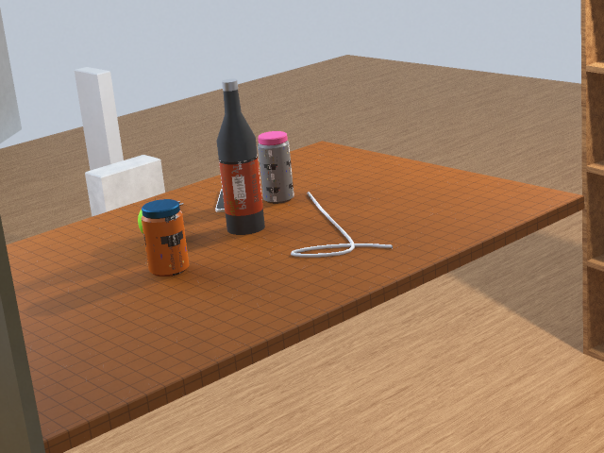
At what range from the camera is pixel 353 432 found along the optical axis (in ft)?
10.822

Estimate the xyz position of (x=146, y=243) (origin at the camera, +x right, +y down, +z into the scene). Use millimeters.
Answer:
(-280, 32, 2043)

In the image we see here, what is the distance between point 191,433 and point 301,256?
1.452 meters

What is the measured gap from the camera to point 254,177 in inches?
86.66

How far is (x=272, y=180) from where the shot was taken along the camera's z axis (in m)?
2.369

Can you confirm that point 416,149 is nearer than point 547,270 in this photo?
No

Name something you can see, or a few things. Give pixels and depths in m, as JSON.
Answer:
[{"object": "jar", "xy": [164, 238], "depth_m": 2.023}]

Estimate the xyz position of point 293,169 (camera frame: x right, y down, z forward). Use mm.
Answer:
(-19, -132, 2617)

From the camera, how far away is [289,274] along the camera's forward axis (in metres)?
2.012

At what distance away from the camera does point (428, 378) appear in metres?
3.569

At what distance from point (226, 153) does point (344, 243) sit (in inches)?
11.51

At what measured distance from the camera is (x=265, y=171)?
2.368 metres

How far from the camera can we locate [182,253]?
6.727 ft

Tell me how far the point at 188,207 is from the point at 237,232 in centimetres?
23.3

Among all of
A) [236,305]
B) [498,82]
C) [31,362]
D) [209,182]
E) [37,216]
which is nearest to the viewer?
[31,362]

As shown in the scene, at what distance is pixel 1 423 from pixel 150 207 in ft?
1.923

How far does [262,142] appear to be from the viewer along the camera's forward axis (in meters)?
2.351

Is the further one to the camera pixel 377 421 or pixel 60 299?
pixel 377 421
